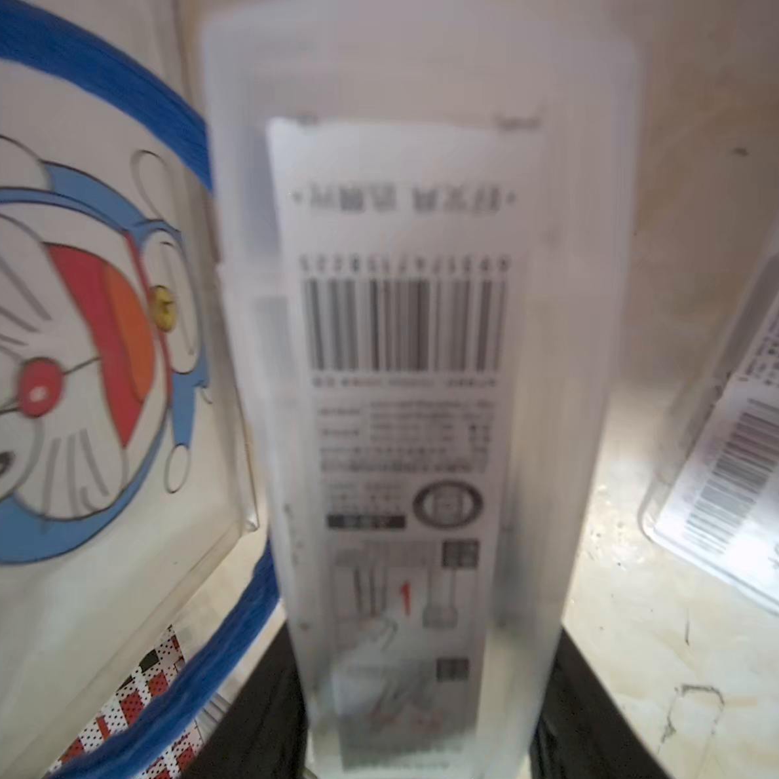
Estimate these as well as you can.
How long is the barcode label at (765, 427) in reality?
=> ~41 millimetres
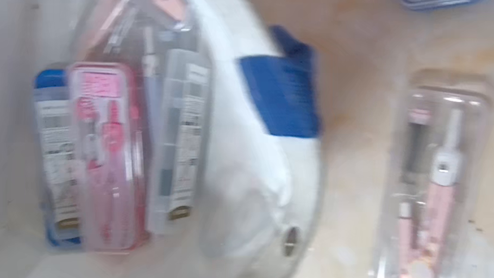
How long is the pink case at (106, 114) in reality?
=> ~150 millimetres
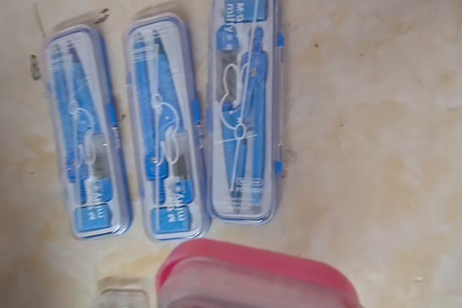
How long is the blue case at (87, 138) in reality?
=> ~163 millimetres
